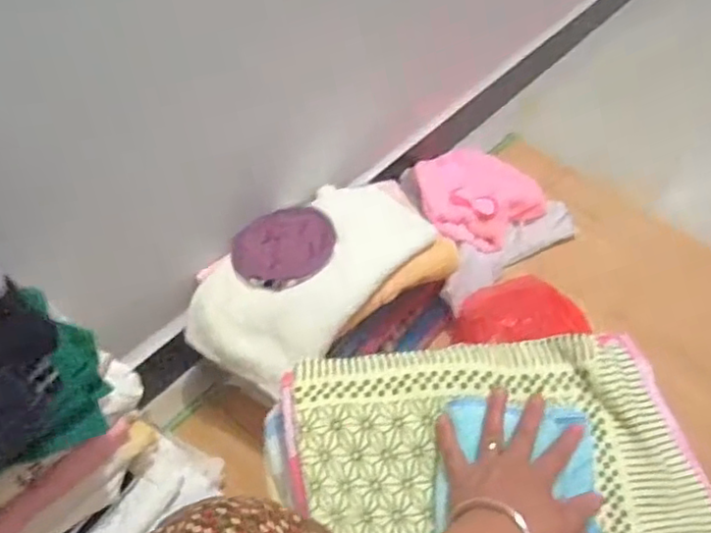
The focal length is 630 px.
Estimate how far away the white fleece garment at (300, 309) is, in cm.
83.9
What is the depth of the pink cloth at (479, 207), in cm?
107.9
